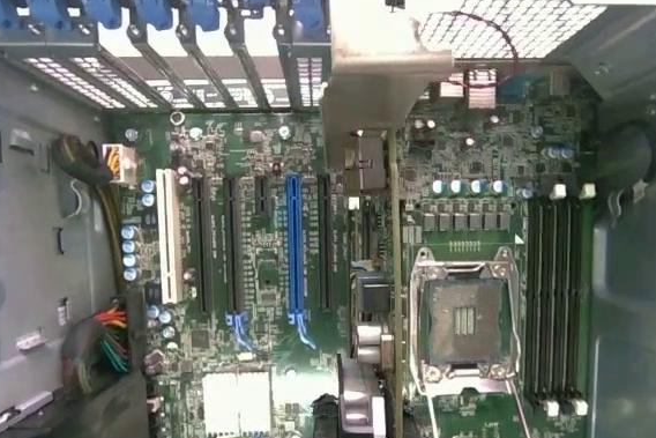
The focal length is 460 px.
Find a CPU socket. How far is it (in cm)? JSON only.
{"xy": [462, 307], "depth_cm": 31.5}
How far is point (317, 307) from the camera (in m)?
0.310
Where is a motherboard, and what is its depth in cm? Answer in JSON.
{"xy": [260, 261], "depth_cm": 30.7}
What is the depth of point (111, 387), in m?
0.249
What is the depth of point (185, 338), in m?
0.309
